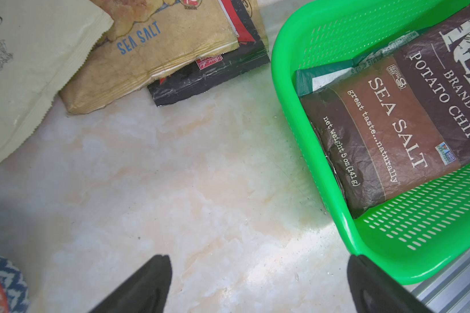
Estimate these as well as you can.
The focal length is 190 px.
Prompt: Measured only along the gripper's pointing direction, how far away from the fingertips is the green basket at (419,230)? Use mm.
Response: 88 mm from the fingertips.

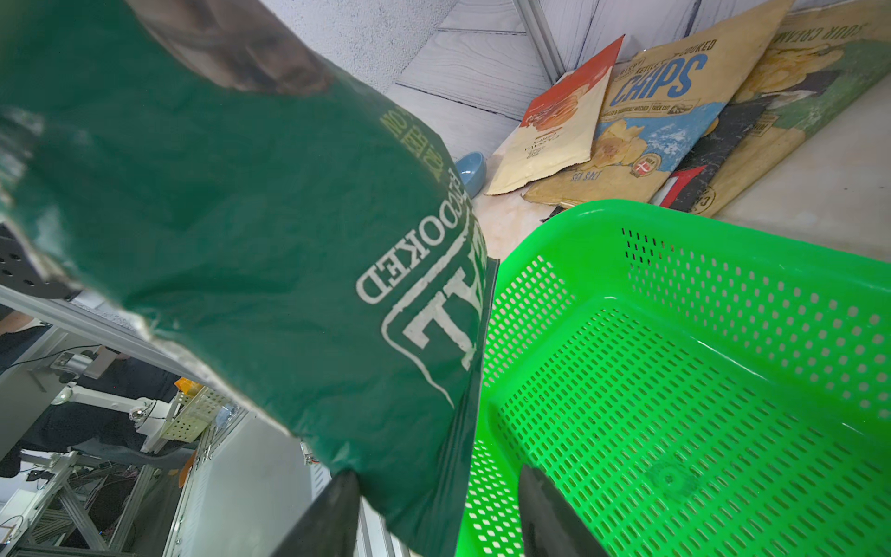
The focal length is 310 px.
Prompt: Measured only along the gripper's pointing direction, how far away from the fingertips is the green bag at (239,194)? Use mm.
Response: 19 mm from the fingertips.

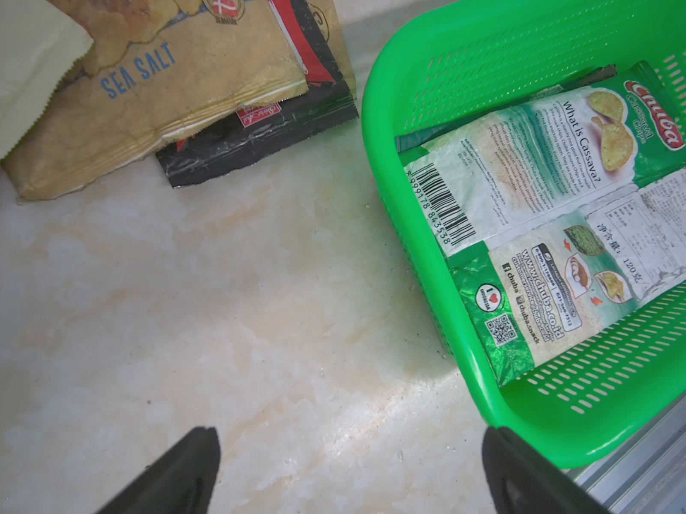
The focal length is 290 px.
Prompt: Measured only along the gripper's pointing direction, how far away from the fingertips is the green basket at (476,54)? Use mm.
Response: 164 mm from the fingertips.

